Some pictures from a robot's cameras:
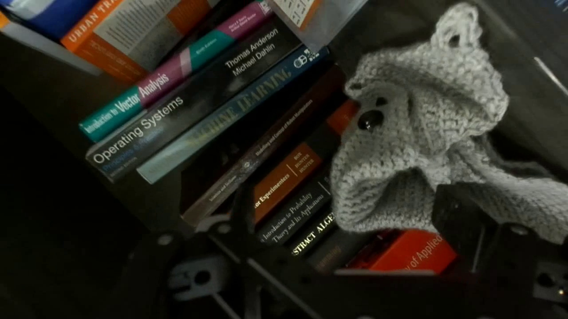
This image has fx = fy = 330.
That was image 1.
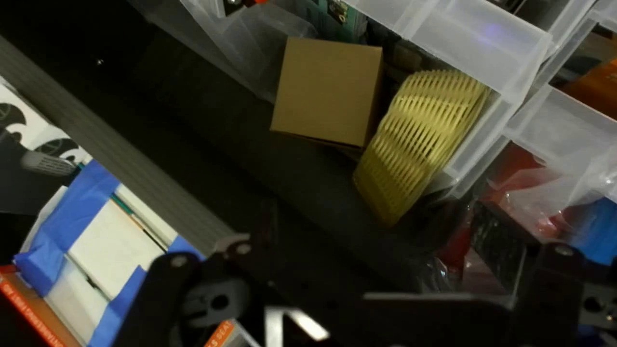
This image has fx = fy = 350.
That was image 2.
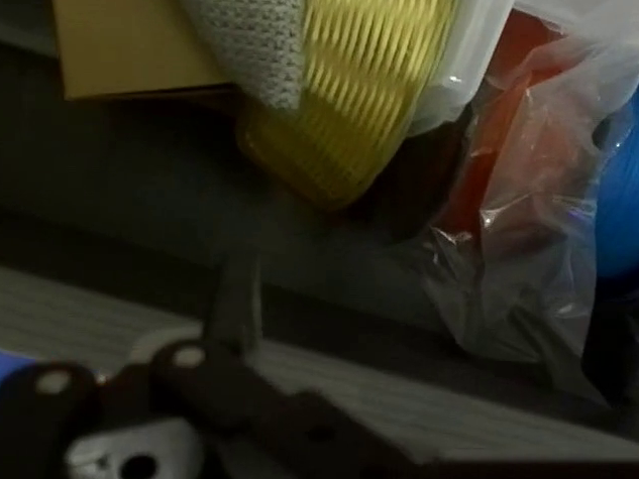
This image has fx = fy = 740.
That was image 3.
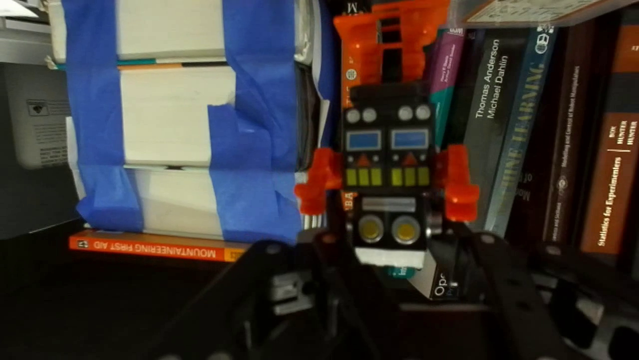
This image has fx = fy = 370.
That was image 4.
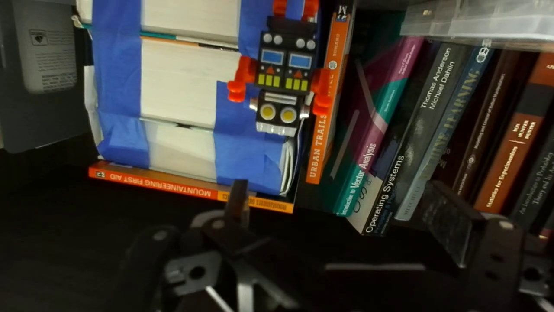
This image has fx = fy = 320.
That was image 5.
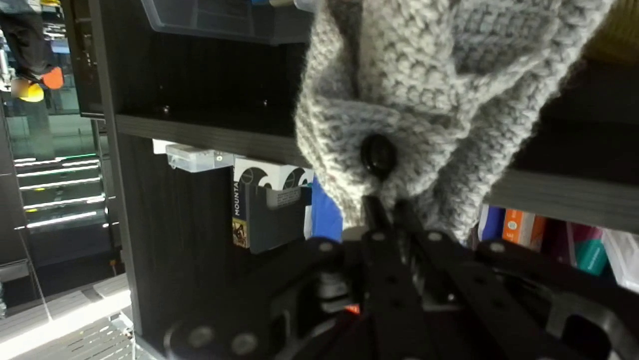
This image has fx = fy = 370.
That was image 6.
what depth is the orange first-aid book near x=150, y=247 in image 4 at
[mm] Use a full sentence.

The orange first-aid book near x=150, y=247 in image 4 sits 283 millimeters from the camera.

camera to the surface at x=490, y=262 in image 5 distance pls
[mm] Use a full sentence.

The depth at the surface at x=490, y=262 in image 5 is 88 millimeters.

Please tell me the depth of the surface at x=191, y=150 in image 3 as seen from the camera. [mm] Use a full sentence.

The z-distance from the camera to the surface at x=191, y=150 in image 3 is 578 millimeters.

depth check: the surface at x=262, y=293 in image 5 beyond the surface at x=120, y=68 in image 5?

No

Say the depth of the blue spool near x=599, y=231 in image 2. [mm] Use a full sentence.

The blue spool near x=599, y=231 in image 2 sits 290 millimeters from the camera.

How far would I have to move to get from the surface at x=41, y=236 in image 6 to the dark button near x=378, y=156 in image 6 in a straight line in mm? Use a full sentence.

The surface at x=41, y=236 in image 6 and the dark button near x=378, y=156 in image 6 sit about 5147 millimeters from each other.

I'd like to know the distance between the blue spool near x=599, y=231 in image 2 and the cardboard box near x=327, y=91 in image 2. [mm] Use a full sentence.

The blue spool near x=599, y=231 in image 2 and the cardboard box near x=327, y=91 in image 2 are 265 millimeters apart.

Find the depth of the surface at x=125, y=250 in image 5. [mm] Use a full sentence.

From where the picture was taken, the surface at x=125, y=250 in image 5 is about 419 millimeters away.

